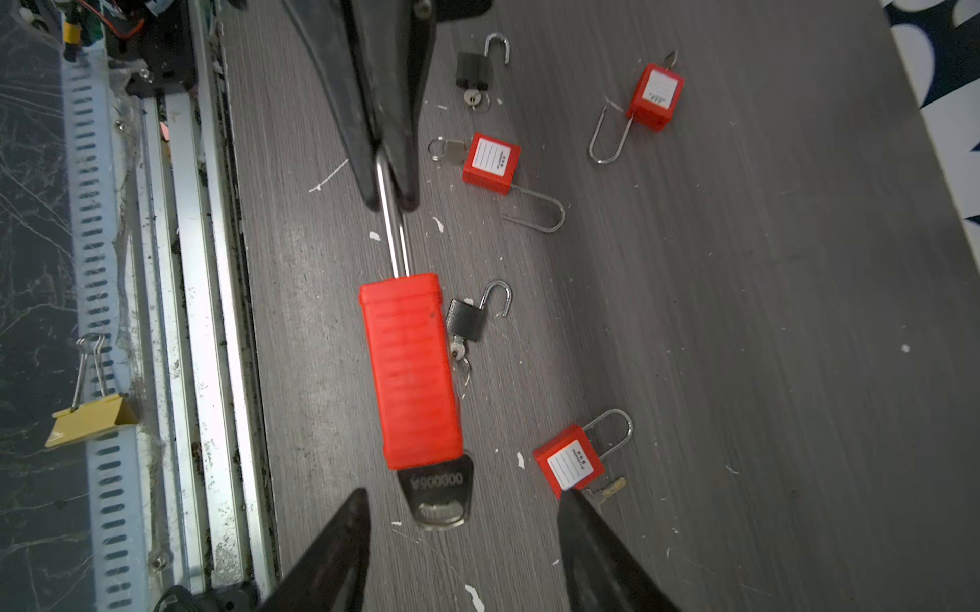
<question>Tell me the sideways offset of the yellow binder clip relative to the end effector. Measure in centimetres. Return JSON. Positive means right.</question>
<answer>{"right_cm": -29.0}</answer>
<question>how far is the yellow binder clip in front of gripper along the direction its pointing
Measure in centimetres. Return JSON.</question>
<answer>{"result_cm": 14.5}</answer>
